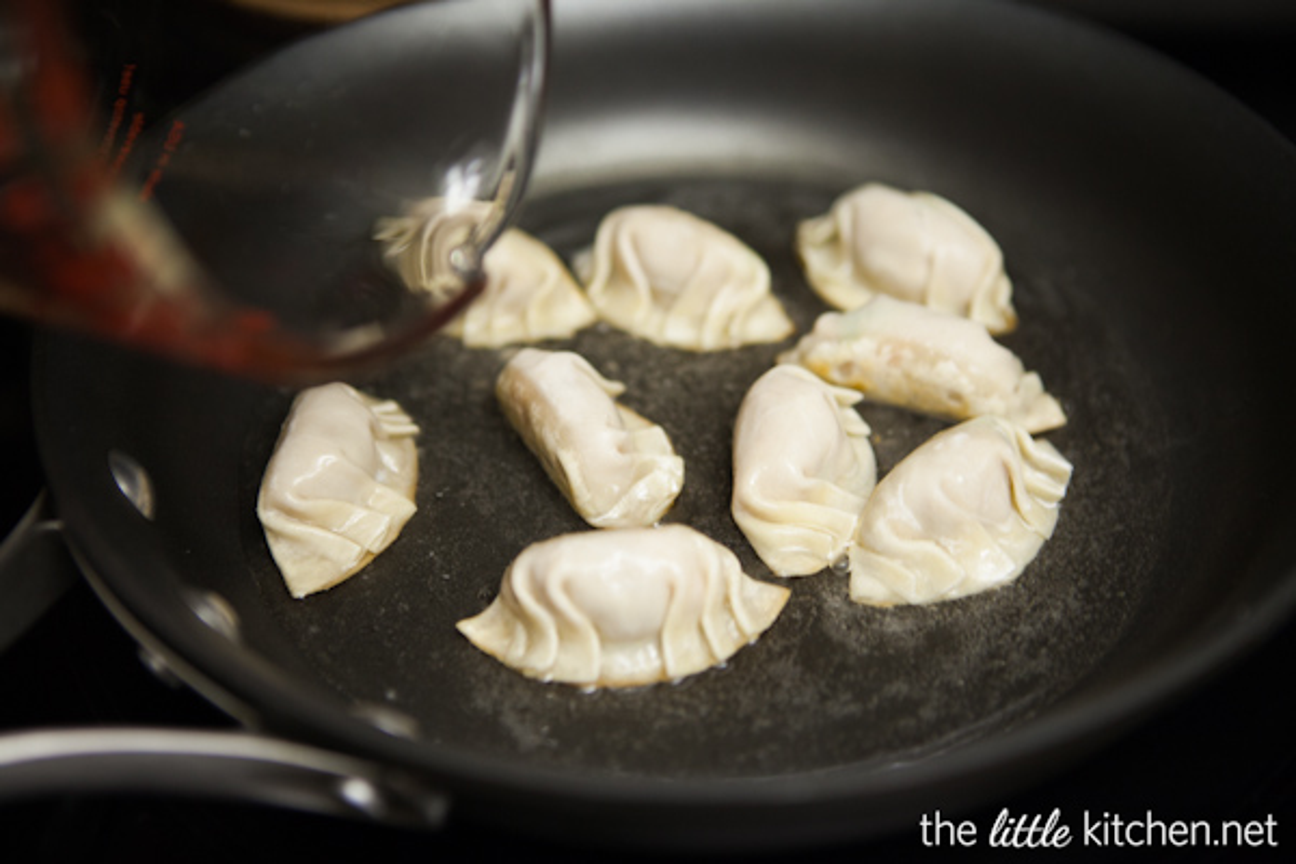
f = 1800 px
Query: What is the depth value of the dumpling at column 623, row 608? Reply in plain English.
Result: From where the picture was taken, the dumpling at column 623, row 608 is about 42.2 centimetres away.
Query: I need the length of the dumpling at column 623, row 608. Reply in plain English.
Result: At its longest, the dumpling at column 623, row 608 measures roughly 7.8 centimetres.
